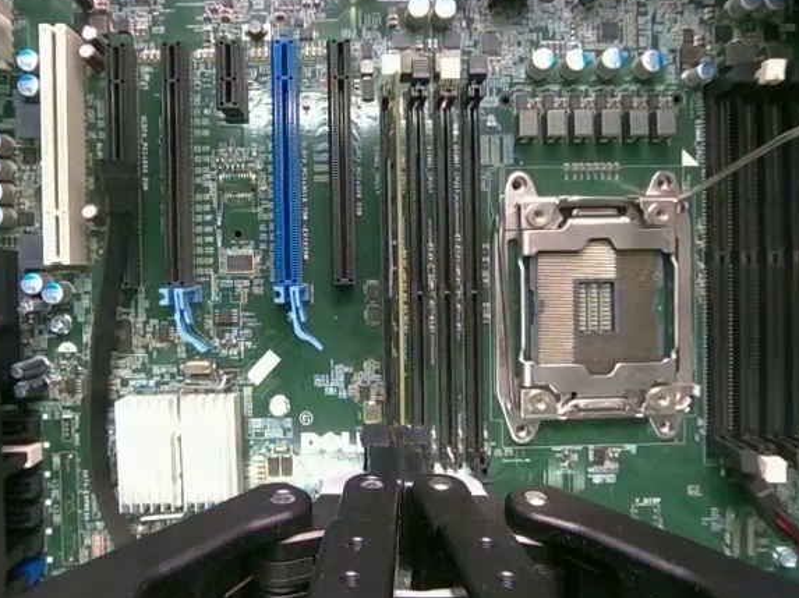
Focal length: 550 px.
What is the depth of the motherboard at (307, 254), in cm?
21.2
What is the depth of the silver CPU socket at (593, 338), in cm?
21.0
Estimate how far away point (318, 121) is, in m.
0.210
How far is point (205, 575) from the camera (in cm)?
8.5
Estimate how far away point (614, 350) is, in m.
0.209
